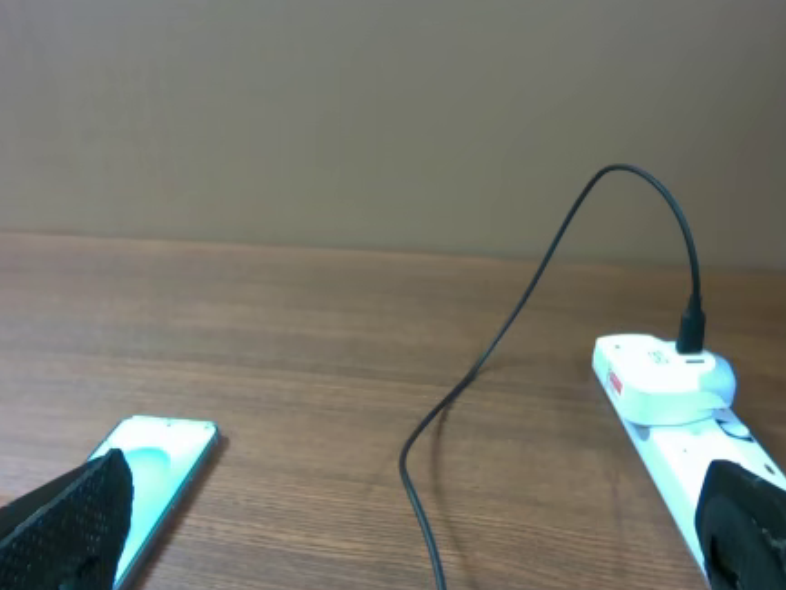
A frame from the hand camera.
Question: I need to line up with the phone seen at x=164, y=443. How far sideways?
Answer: My estimate is 15.6 cm left.

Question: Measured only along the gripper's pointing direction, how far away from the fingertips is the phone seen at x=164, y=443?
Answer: Looks like 21.2 cm.

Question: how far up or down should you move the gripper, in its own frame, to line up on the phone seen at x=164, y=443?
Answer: You'd move 17.6 cm down.

